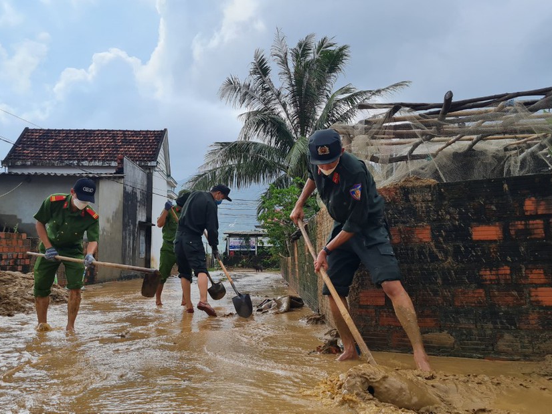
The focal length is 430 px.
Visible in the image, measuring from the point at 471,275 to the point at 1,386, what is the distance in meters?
2.87

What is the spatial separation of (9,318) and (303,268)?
12.2 ft

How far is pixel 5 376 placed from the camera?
2.29 meters

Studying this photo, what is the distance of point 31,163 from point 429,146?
1710cm

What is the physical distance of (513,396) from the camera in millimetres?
2125

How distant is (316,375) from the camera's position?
2.44 metres

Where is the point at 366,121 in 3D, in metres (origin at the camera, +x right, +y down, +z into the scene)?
(0.93, -0.88, 4.43)

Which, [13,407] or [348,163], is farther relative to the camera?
[348,163]

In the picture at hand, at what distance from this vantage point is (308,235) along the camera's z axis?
571cm

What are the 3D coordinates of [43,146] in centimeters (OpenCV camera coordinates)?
(-984, -257, 1807)

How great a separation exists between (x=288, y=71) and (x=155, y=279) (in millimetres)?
12253

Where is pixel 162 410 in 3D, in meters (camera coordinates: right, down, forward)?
(-0.48, 0.87, 1.82)

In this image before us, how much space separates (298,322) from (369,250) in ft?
6.69

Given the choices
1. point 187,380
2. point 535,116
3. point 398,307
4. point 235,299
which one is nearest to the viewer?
point 187,380

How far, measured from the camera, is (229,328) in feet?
13.4

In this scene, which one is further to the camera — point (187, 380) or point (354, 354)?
point (354, 354)

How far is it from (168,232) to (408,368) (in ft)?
14.8

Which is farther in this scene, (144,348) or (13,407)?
(144,348)

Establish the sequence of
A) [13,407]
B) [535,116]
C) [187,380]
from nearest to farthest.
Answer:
[13,407], [187,380], [535,116]

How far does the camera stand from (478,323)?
9.61ft

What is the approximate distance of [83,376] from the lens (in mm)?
2299

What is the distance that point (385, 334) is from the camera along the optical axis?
3119 mm

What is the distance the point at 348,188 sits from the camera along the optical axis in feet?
9.08
